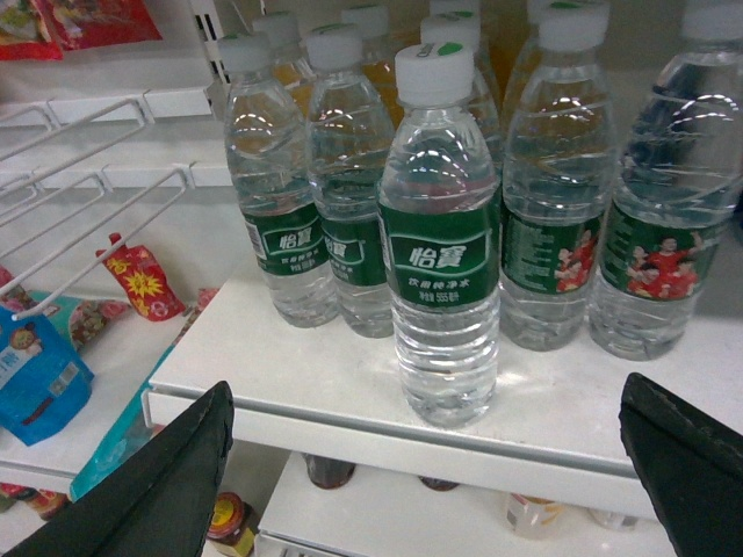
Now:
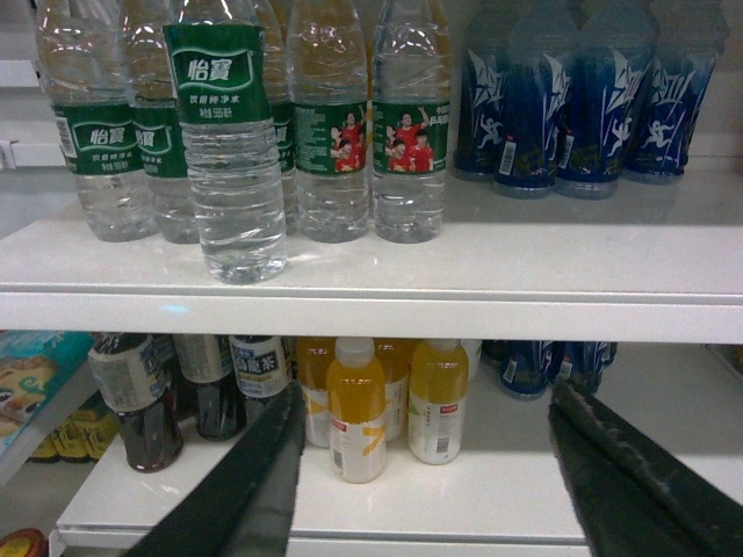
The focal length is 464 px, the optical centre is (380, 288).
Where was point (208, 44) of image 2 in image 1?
[438, 233]
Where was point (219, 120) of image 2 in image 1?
[443, 303]
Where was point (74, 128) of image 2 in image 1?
[264, 235]
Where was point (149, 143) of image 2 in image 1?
[339, 253]
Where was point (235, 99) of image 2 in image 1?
[464, 283]
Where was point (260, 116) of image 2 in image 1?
[489, 290]
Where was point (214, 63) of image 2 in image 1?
[443, 251]
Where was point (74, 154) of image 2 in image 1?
[264, 257]
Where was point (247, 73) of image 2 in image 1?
[483, 254]
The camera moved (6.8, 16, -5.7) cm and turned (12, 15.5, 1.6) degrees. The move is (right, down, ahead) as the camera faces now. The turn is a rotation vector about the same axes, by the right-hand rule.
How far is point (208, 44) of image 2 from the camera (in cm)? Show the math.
In image 1: (438, 233)
Lens distortion: small
Corrected for the turn = (438, 233) rotated by (-12, -15.5, -1.6) degrees = (311, 331)
Parallax in y = 331 − 44 = 287 px
Pixels from centre = 331 − 288 = 43 px
Depth = (focal length × move down − pixels from centre × move ahead) / parallax = (464 × 16 − 43 × (-5.7)) / 287 = (7424 − (-245.1)) / 287 = 7669.1 / 287 = 26.7 cm
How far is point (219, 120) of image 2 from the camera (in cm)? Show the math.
In image 1: (443, 303)
Lens distortion: small
Corrected for the turn = (443, 303) rotated by (-12, -15.5, -1.6) degrees = (318, 403)
Parallax in y = 403 − 120 = 283 px
Pixels from centre = 403 − 288 = 115 px
Depth = (focal length × move down − pixels from centre × move ahead) / parallax = (464 × 16 − 115 × (-5.7)) / 283 = (7424 − (-655.5)) / 283 = 8079.5 / 283 = 28.5 cm
